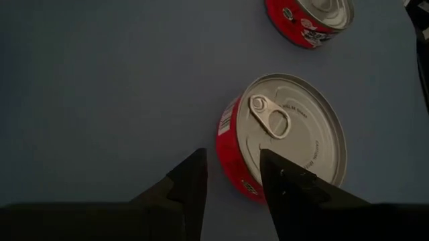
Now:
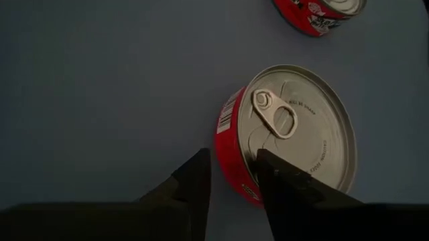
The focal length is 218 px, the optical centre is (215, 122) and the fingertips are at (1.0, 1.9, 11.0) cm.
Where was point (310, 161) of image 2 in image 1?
[303, 159]
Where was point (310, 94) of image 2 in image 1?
[302, 100]
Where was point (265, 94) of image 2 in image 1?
[260, 99]
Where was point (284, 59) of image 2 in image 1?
[277, 66]
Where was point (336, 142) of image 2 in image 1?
[328, 142]
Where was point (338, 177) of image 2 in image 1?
[330, 174]
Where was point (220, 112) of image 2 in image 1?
[221, 116]
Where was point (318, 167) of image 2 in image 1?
[311, 165]
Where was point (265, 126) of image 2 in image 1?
[261, 127]
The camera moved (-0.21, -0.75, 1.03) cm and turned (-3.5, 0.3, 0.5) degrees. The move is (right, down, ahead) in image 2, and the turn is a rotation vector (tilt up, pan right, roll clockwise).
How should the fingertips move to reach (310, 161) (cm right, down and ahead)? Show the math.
In image 1: (303, 159)
Lens distortion: small
Corrected for the turn = (303, 159) rotated by (3.5, -0.3, -0.5) degrees = (301, 145)
Shift in y = 145 - 161 = -16 px
Pixels from centre = 145 - 122 = 23 px
Depth = (focal length · move down - pixels from centre · move ahead) / shift = (218 · (-0.75) - 23 · 1.03) / (-16) = (-163.5 - 23.69) / (-16) = -187.19 / (-16) = 11.7 cm
Right of the camera = (x - centre x) · depth / focal length = (310 - 215) · 11.7 / 218 = 5.1 cm
Down from the camera = (y - centre y) · depth / focal length = (161 - 122) · 11.7 / 218 = 2.1 cm
From the fingertips = (right, down, depth) - fingertips = (5.1, 2.1, 11.7) - (1.0, 1.9, 11.0) = (4.1, 0.2, 0.7) cm
Between the fingers? maybe
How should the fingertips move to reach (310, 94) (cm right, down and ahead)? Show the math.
In image 1: (302, 100)
Lens distortion: small
Corrected for the turn = (302, 100) rotated by (3.5, -0.3, -0.5) degrees = (301, 86)
Shift in x = 301 - 310 = -9 px, too small to triangulate
Estimated depth ≈ 13.8 cm
Right of the camera = (x - centre x) · depth / focal length = (310 - 215) · 13.8 / 218 = 6.0 cm
Down from the camera = (y - centre y) · depth / focal length = (94 - 122) · 13.8 / 218 = -1.8 cm
From the fingertips = (right, down, depth) - fingertips = (6.0, -1.8, 13.8) - (1.0, 1.9, 11.0) = (5.0, -3.7, 2.8) cm
Between the fingers? no
